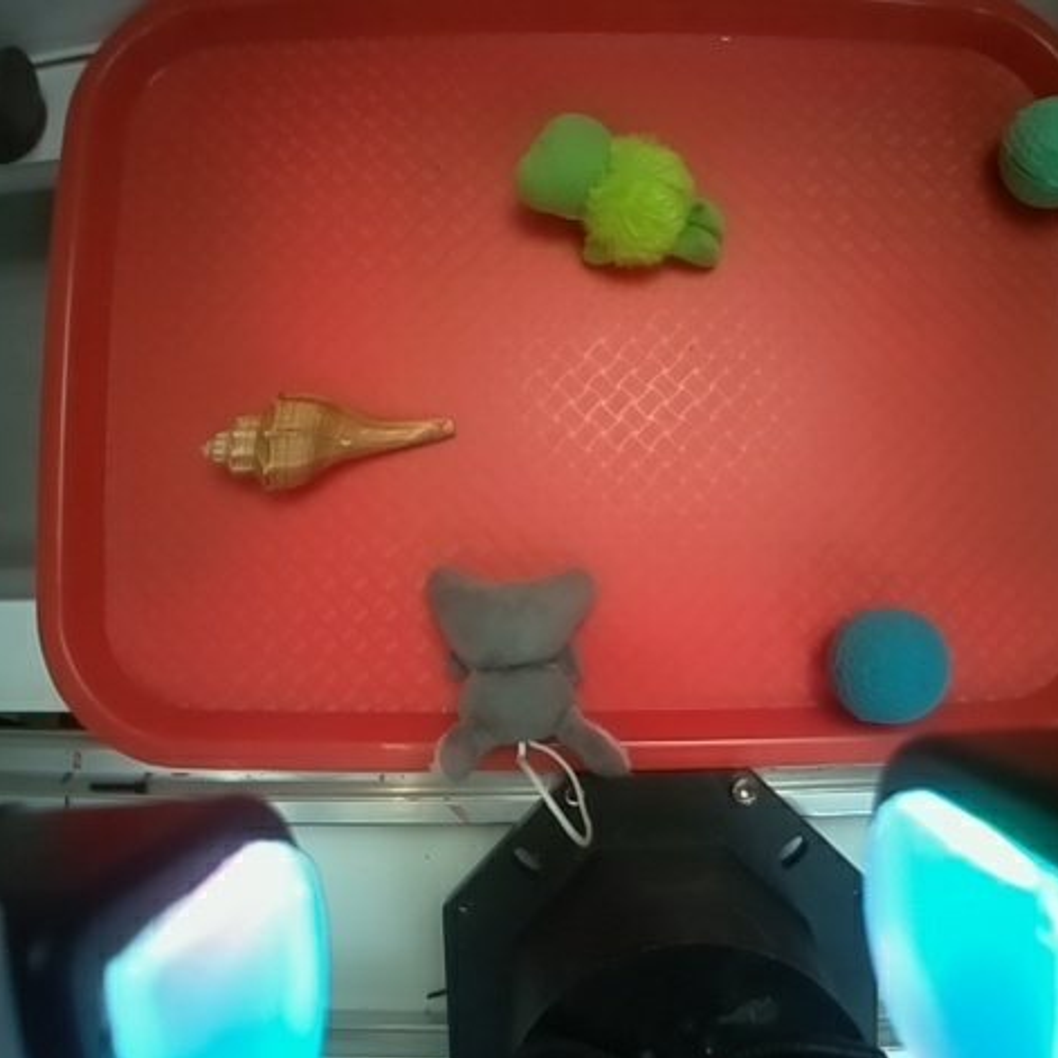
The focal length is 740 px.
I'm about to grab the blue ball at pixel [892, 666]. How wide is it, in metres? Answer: About 0.039 m
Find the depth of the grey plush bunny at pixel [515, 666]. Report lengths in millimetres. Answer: About 244 mm
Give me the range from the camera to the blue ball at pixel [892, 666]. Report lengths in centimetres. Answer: About 23.7 cm
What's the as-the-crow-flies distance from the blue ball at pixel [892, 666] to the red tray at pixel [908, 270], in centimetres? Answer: About 14.3 cm
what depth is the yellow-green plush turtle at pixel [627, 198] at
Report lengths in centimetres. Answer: About 24.3 cm
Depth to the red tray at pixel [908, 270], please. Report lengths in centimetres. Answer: About 26.5 cm
